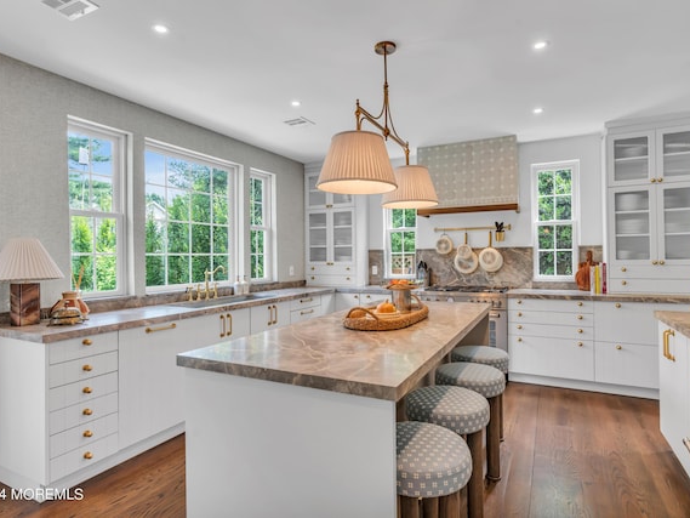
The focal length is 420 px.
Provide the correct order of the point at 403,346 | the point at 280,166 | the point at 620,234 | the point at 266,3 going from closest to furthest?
the point at 403,346
the point at 266,3
the point at 620,234
the point at 280,166

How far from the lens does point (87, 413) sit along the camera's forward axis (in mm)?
2440

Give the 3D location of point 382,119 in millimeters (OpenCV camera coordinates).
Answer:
(348, -1292, 3857)

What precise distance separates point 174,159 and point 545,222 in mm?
3919

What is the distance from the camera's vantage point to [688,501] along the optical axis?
2.15 m

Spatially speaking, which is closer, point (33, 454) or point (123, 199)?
point (33, 454)

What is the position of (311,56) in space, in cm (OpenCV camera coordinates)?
(-21, -128, 263)

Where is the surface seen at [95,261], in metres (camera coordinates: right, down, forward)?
(-1.90, 0.02, 3.19)

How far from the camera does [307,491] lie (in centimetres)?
136

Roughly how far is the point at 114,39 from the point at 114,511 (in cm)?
257

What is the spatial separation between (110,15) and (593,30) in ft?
8.62

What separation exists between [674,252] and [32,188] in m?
5.10

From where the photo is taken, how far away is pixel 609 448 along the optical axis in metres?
2.76

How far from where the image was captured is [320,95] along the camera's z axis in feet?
10.7

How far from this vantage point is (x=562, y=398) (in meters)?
3.75

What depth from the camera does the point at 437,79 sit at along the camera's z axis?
9.76 feet

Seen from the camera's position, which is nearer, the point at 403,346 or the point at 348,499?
the point at 348,499

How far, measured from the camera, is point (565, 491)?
226cm

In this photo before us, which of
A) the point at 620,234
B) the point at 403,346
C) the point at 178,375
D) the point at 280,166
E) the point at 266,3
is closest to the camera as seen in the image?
the point at 403,346

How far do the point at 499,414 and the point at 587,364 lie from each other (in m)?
2.06

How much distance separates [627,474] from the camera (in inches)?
95.6

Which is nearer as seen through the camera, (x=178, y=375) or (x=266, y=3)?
(x=266, y=3)

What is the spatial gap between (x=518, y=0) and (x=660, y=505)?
268 cm
